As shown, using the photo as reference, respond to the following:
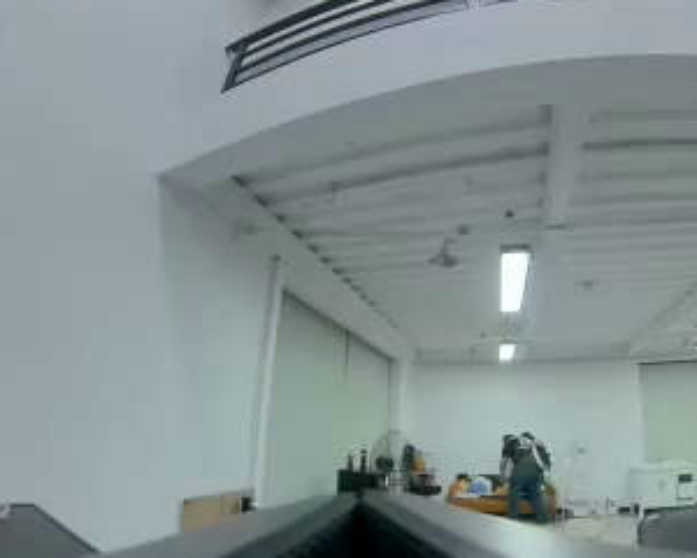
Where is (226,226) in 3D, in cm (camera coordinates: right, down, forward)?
(-73.7, -32.6, 208.6)

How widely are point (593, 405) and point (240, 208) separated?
5823 mm

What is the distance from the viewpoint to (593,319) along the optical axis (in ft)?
12.090

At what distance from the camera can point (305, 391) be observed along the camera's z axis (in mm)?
2978

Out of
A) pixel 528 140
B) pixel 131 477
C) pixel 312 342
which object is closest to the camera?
pixel 131 477

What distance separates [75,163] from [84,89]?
355 mm

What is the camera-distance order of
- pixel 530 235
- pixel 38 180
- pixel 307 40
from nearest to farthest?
pixel 38 180
pixel 307 40
pixel 530 235

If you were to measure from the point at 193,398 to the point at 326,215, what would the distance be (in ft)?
4.589

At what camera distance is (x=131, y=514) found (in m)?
1.181

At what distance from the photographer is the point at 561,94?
108.2 cm

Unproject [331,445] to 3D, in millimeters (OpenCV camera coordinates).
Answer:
(-181, 1670, 3286)

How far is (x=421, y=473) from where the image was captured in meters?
4.858

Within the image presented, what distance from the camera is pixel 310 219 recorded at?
2.421 m

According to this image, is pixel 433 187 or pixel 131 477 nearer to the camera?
pixel 131 477

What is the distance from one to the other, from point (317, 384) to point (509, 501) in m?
3.199

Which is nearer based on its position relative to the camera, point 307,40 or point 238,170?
point 238,170

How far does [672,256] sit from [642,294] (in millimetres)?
819

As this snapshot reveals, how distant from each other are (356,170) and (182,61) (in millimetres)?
1200

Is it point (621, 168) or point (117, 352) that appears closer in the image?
point (117, 352)

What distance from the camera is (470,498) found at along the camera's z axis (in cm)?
440.0

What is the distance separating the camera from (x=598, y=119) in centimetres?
136.5

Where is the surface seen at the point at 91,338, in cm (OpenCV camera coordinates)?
(-102.7, 21.2, 121.5)

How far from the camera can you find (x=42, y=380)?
100.1cm
